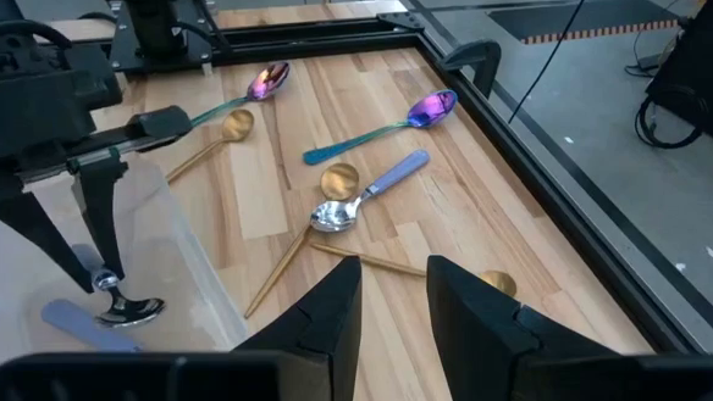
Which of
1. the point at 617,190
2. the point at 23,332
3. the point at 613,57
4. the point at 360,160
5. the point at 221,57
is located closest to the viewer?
the point at 23,332

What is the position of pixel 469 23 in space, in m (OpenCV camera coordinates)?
(0.730, -1.144, 2.553)

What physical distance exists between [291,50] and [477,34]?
2244 millimetres

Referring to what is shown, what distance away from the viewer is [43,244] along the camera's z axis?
239 millimetres

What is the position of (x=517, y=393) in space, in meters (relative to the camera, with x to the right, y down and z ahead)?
(0.025, 0.029, 0.060)

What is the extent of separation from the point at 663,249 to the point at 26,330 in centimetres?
177.1

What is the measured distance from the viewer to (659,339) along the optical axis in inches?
11.84

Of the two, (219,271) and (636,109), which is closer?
(219,271)

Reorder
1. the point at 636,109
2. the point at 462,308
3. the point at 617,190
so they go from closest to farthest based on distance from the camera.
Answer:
the point at 462,308, the point at 617,190, the point at 636,109

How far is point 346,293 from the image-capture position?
8.0 cm

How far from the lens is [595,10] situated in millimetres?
2828

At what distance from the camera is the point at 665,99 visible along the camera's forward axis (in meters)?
1.89

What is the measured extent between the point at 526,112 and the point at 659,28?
5.282 ft

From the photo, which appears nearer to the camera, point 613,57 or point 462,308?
point 462,308

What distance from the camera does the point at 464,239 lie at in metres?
0.37

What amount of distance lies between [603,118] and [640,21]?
138.9 cm

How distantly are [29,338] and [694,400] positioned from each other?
0.38 metres

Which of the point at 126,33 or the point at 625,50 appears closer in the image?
the point at 126,33

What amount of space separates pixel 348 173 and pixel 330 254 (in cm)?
8.8

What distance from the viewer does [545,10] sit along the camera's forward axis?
2761 mm

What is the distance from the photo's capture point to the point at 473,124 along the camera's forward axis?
48.8 centimetres

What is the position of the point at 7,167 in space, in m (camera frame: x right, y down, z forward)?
(-0.198, -0.019, 0.226)

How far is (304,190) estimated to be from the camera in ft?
1.32
